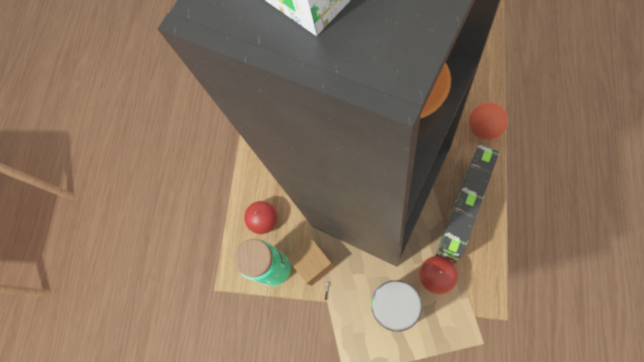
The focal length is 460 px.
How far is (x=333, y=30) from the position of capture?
267 mm

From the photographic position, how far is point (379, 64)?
0.840ft

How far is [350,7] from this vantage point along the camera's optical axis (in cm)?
27.0

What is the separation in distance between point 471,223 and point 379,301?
0.648 ft

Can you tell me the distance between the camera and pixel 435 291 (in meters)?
0.75

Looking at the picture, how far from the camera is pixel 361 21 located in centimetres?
26.6

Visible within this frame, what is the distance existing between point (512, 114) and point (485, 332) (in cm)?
77.9

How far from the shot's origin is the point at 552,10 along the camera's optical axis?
70.59 inches

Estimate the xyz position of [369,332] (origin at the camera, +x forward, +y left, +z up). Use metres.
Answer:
(0.785, -0.081, -0.258)

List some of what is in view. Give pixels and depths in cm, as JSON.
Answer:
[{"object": "box", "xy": [467, 203], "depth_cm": 73.8}, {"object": "cube", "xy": [310, 263], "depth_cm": 78.0}, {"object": "jar", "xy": [261, 262], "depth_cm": 70.3}]

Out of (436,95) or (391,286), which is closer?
(436,95)

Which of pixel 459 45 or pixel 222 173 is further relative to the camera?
pixel 222 173

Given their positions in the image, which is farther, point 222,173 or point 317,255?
point 222,173

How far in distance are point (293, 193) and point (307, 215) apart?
0.442 ft

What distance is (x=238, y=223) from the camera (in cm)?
87.8

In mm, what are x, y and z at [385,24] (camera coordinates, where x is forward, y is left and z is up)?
(263, -36, 90)

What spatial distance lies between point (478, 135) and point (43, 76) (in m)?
1.99

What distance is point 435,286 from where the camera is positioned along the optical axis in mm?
743
